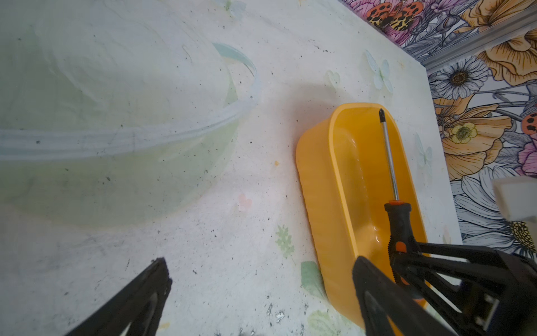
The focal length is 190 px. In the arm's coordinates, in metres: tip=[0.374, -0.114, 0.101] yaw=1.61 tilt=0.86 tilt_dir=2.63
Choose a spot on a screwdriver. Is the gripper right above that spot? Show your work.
Screwdriver: pixel (401, 244)
Going straight down, the gripper lands at: (209, 245)
Offset right in the picture ≈ 0.196 m
Offset up in the picture ≈ -0.007 m
Picture right, in the arm's axes = (cos(yaw), sin(yaw)) = (cos(1.61), sin(1.61)) = (-0.039, 0.999)
Picture up, in the arm's axes = (-sin(yaw), cos(yaw)) = (-0.999, -0.039)
Move = offset right × picture right + offset up × picture up = 0.196 × (-0.039, 0.999) + (-0.007) × (-0.999, -0.039) = (-0.001, 0.196) m
Goal = tip + move = (0.374, -0.114) + (-0.001, 0.196) = (0.373, 0.082) m
Distance to move = √((-0.001)² + 0.196²) = 0.196 m
Lined up (within 0.02 m)? 0.196 ≥ 0.02, so no
